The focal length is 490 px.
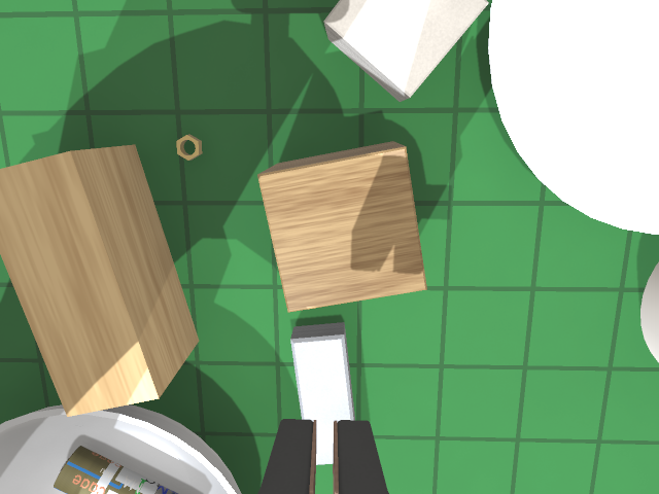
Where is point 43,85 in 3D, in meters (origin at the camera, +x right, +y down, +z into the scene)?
(-0.125, -0.071, 0.215)

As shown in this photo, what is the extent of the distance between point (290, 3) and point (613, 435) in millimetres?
255

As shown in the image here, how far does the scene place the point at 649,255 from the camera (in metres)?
0.222

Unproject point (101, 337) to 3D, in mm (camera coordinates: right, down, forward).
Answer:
(-86, 34, 185)

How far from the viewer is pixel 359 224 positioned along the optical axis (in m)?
0.171

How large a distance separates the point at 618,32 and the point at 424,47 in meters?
0.090

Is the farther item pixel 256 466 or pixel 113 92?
pixel 256 466

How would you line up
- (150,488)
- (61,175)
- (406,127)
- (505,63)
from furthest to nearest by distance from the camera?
1. (150,488)
2. (406,127)
3. (505,63)
4. (61,175)

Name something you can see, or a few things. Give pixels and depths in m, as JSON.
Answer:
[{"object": "nut", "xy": [182, 150], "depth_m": 0.216}, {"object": "block", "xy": [95, 276], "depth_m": 0.179}, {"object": "cube", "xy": [344, 226], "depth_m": 0.172}]

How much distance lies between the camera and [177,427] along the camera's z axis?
213 millimetres

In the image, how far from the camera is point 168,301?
0.218 metres

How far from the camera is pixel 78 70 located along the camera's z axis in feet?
0.697

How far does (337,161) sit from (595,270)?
0.139 meters

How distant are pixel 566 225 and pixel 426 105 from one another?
0.083 m

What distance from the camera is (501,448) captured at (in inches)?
9.82

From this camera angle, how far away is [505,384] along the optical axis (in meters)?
0.241

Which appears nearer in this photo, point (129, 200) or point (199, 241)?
point (129, 200)

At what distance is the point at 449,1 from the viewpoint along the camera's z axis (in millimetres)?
164
